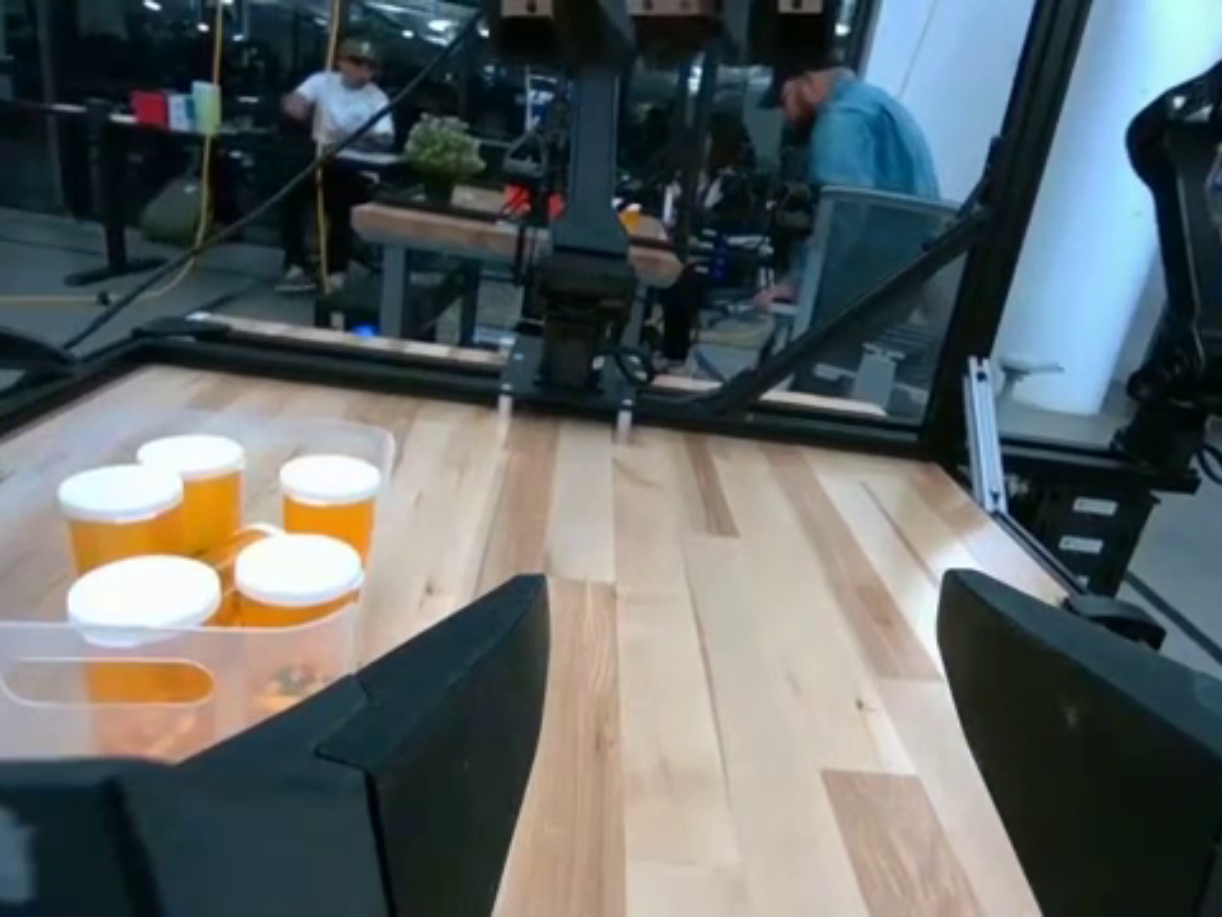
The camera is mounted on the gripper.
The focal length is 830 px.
Input: Width of the round white cap at pixel 301,571 greater than 90 millimetres? Reply YES or NO.
Output: NO
Input: Tell me how far into the scene the round white cap at pixel 301,571 sits, measured from the camera. Roughly is fine. Write numbers in words.
Output: two hundred ninety-four millimetres
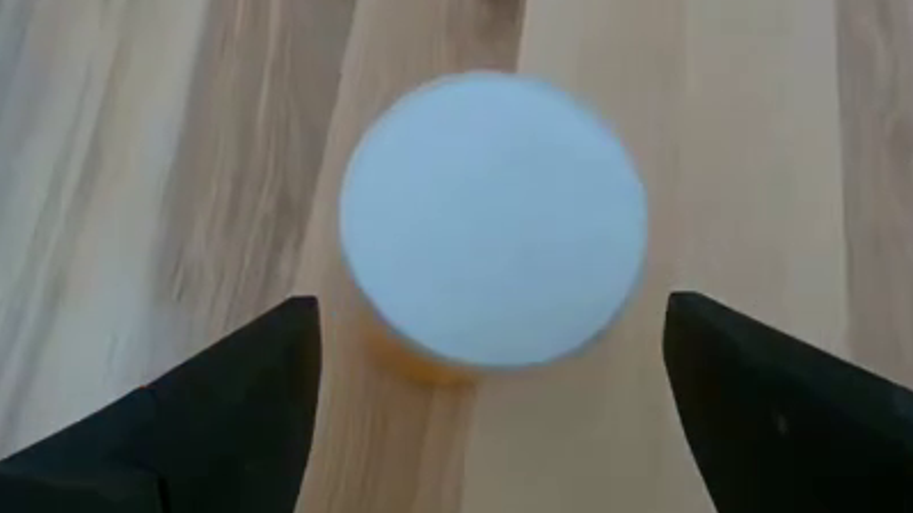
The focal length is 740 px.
Input: Width of the white cap greater than 110 millimetres? Reply YES or NO.
Output: NO
Input: Tell me how far into the scene the white cap sits, measured from the camera. Roughly is fine. Write numbers in words.
Output: one hundred sixteen millimetres
